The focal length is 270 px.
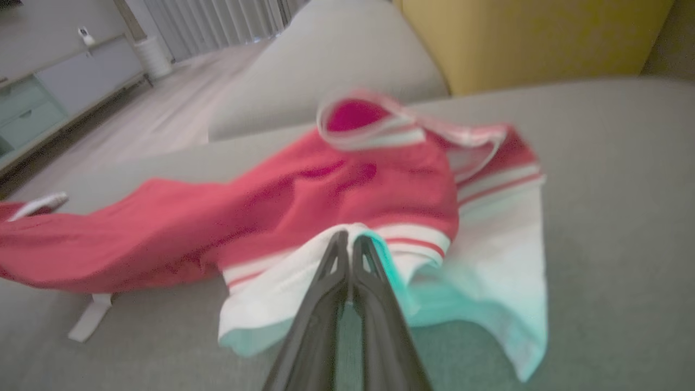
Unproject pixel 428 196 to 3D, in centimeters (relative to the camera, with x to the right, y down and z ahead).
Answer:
(4.2, -1.1, 13.7)

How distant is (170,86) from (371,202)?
10.179 feet

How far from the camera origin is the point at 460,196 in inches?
6.95

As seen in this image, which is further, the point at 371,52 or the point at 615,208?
the point at 371,52

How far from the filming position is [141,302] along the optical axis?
220 millimetres

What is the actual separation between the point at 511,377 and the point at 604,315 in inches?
2.63

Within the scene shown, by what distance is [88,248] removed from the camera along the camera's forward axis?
229mm

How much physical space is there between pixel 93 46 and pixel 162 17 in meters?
1.54

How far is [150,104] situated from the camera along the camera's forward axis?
7.105 feet

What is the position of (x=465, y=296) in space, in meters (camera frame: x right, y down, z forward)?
(0.067, 0.045, 0.151)

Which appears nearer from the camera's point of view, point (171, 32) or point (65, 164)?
point (65, 164)

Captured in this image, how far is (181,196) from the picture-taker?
29.3 cm

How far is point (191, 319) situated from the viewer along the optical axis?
200 millimetres

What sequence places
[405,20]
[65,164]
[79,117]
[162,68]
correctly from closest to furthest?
1. [405,20]
2. [65,164]
3. [79,117]
4. [162,68]

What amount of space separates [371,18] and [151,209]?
39.99 inches

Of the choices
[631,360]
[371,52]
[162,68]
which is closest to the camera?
[631,360]

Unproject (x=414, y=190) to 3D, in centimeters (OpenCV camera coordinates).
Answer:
(3.5, -1.4, 14.1)

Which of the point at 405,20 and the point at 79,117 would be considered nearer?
the point at 405,20

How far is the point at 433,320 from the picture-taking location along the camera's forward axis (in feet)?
0.53

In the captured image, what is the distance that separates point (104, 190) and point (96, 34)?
3356 mm

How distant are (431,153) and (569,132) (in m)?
0.22

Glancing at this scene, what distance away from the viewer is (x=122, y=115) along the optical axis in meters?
2.14

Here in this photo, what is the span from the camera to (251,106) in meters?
0.59
